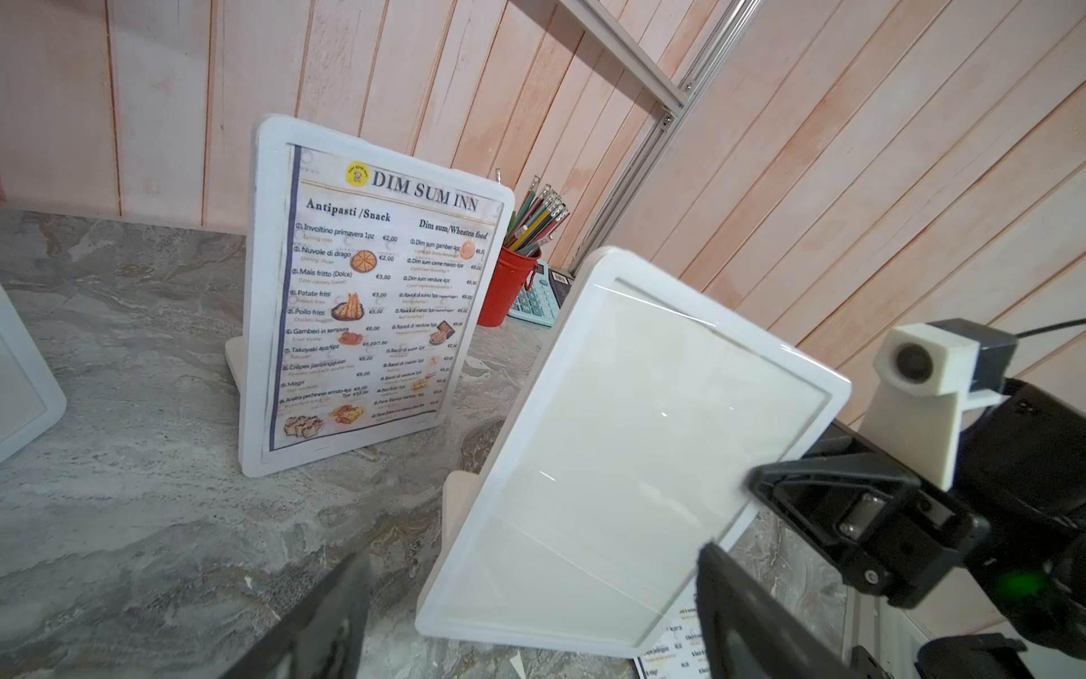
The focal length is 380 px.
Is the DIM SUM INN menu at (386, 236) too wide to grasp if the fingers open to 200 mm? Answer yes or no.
No.
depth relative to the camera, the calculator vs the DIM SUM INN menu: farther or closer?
Farther.
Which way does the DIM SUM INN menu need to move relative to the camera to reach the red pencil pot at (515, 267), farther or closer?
Farther.
